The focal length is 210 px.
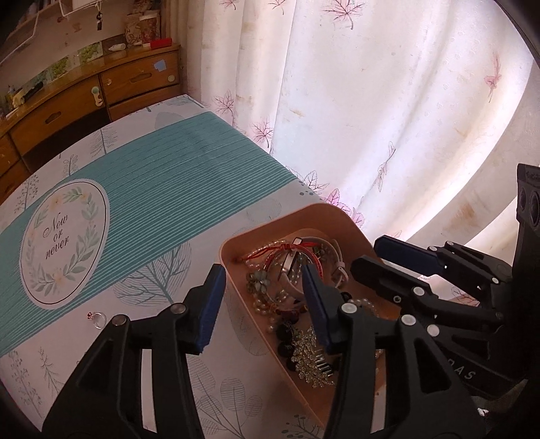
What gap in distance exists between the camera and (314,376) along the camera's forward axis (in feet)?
0.420

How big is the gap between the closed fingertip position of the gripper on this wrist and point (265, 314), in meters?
0.072

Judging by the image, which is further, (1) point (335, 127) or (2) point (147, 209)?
(1) point (335, 127)

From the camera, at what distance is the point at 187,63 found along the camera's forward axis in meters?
0.618

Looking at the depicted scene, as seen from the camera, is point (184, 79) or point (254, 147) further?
point (184, 79)

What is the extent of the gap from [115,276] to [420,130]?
0.385 metres

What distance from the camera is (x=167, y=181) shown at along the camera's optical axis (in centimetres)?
25.5

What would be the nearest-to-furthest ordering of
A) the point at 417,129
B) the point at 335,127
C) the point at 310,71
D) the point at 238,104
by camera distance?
1. the point at 417,129
2. the point at 310,71
3. the point at 335,127
4. the point at 238,104

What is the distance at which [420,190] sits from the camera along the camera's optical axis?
0.225m

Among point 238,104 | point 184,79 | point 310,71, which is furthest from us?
point 184,79

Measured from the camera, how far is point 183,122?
0.341 m

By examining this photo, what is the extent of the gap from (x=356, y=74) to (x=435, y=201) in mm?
219

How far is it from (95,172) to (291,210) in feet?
1.027

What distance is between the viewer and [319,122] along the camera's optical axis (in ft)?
1.068

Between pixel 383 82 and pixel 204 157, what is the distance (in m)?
0.297

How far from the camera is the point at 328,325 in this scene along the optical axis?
70 millimetres

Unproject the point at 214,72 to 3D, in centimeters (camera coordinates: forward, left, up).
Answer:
(50.9, 15.1, 42.0)

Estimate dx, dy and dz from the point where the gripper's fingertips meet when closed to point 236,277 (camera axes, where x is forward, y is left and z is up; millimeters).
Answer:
(59, 26, -27)

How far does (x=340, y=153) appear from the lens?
1.165ft

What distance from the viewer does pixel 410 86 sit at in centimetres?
20.2

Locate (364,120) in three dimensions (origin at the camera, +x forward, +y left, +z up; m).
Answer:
(0.289, -0.164, 0.150)

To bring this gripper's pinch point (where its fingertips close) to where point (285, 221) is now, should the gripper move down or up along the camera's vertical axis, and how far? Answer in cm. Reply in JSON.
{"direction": "up", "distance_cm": 2.6}

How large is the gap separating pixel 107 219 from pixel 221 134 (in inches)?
8.79

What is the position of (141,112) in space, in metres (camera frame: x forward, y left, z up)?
(0.358, 0.271, 0.218)

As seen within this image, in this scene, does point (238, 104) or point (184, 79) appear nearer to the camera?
point (238, 104)

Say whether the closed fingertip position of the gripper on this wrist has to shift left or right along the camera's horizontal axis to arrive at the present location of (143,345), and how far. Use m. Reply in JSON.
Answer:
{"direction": "left", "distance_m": 0.046}

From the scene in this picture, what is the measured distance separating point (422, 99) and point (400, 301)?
0.233m
